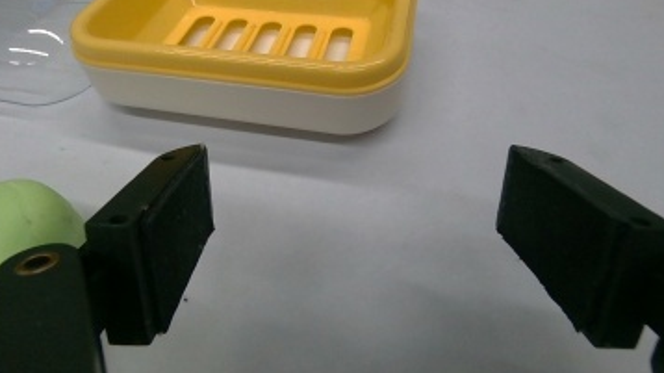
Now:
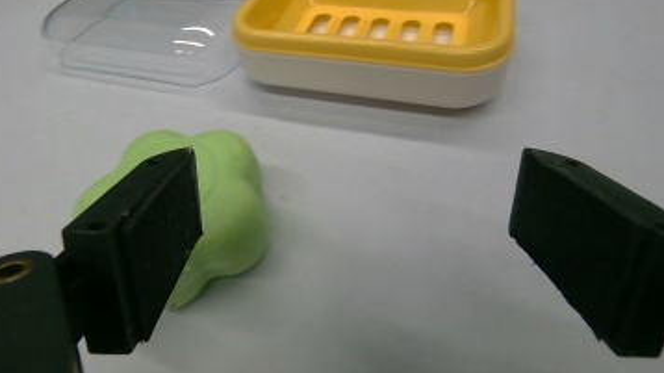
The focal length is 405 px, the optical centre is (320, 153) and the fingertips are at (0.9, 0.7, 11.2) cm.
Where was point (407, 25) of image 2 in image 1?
[301, 30]
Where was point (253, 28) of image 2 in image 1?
[100, 38]
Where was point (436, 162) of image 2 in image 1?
[322, 203]
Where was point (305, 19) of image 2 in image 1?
[183, 22]
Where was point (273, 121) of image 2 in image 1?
[130, 153]
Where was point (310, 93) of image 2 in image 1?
[181, 116]
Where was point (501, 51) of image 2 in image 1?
[394, 66]
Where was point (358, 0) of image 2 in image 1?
[247, 1]
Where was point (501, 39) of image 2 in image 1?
[394, 53]
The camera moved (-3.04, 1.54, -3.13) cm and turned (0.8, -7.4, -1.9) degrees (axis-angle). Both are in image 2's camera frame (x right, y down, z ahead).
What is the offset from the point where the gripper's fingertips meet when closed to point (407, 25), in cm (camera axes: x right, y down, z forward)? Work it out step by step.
Match in image 1: (301, 30)
Lens distortion: small
With the camera's turn undone = (301, 30) rotated by (-0.8, 7.4, 1.9) degrees = (357, 36)
Parallax in x = 357 − 407 = -50 px
Pixels from centre = 357 − 320 = 37 px
Depth = (focal length × move right − pixels from centre × move ahead) ÷ parallax = (405 × (-3.04) − 37 × (-3.13)) ÷ (-50) = (-1231.2 − (-115.81)) ÷ (-50) = -1115.39 ÷ (-50) = 22.3 cm
Right of the camera = (x − centre x) × depth ÷ focal length = (407 − 320) × 22.3 ÷ 405 = 4.8 cm
Down from the camera = (y − centre y) × depth ÷ focal length = (25 − 153) × 22.3 ÷ 405 = -7.0 cm
From the fingertips = (right, down, depth) − fingertips = (4.8, -7.0, 22.3) − (0.9, 0.7, 11.2) = (3.9, -7.7, 11.1) cm
Would closing now pinch that exact spot? no
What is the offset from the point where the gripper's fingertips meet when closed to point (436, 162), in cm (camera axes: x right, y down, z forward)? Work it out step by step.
Match in image 1: (322, 203)
Lens distortion: small
With the camera's turn undone = (322, 203) rotated by (-0.8, 7.4, 1.9) degrees = (373, 210)
Parallax in x = 373 − 436 = -63 px
Pixels from centre = 373 − 320 = 53 px
Depth = (focal length × move right − pixels from centre × move ahead) ÷ parallax = (405 × (-3.04) − 53 × (-3.13)) ÷ (-63) = (-1231.2 − (-165.89)) ÷ (-63) = -1065.31 ÷ (-63) = 16.9 cm
Right of the camera = (x − centre x) × depth ÷ focal length = (436 − 320) × 16.9 ÷ 405 = 4.8 cm
Down from the camera = (y − centre y) × depth ÷ focal length = (162 − 153) × 16.9 ÷ 405 = 0.4 cm
From the fingertips = (right, down, depth) − fingertips = (4.8, 0.4, 16.9) − (0.9, 0.7, 11.2) = (3.9, -0.3, 5.7) cm
Would closing now pinch that exact spot? no
